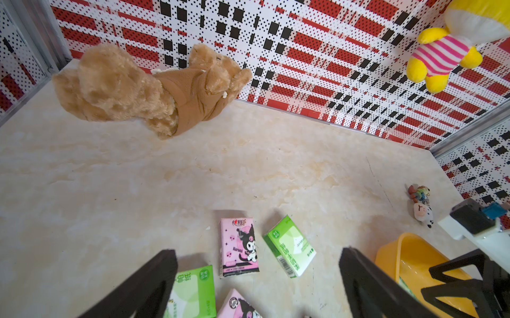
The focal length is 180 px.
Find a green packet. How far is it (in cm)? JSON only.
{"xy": [294, 253], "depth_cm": 27.8}
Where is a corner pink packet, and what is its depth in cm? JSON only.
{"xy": [238, 250], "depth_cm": 25.5}
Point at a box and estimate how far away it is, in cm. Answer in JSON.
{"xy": [232, 307], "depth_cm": 21.8}
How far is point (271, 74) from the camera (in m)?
0.482
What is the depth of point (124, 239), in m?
0.244
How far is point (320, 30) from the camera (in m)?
0.403
